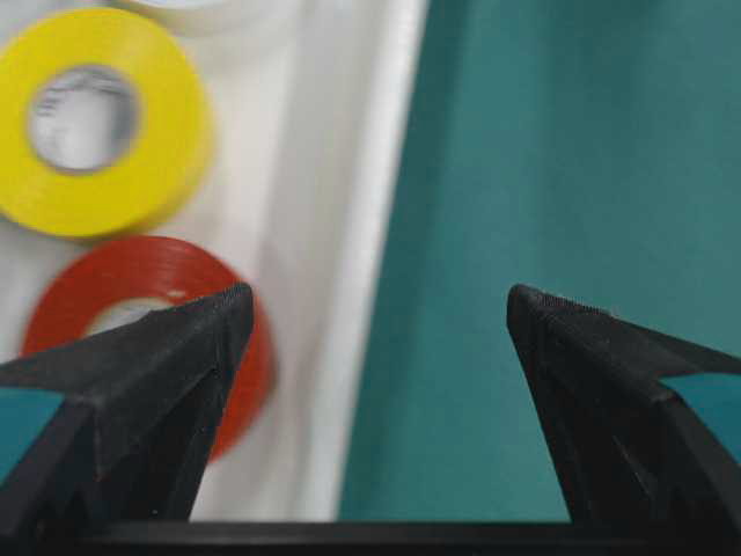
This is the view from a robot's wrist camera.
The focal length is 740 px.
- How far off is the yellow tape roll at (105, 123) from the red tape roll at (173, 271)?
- 5.3 centimetres
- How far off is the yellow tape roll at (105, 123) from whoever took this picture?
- 23.2 centimetres
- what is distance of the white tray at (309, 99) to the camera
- 24.8 centimetres
